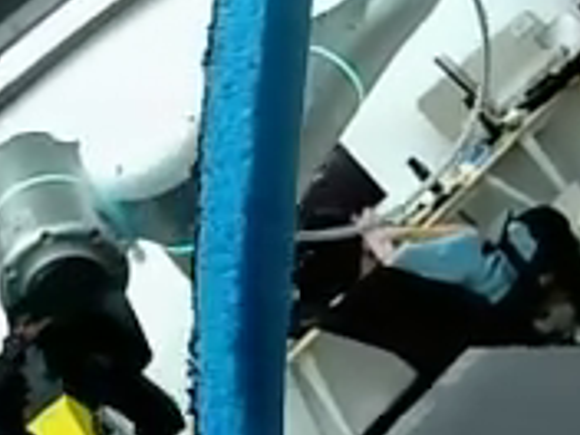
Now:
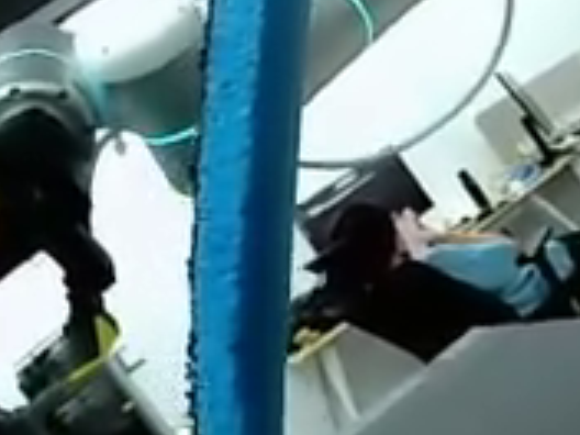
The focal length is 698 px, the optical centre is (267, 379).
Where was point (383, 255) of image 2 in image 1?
[354, 266]
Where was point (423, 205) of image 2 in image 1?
[377, 197]
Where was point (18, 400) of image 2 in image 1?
out of view
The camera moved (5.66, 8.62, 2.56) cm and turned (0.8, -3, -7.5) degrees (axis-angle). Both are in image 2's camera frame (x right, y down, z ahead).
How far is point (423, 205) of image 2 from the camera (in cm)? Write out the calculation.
Match in image 1: (377, 197)
Lens distortion: too large to triangulate
Depth: about 306.4 cm
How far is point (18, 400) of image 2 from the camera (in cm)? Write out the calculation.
Match in image 1: out of view, so can't triangulate
Depth: about 296.0 cm
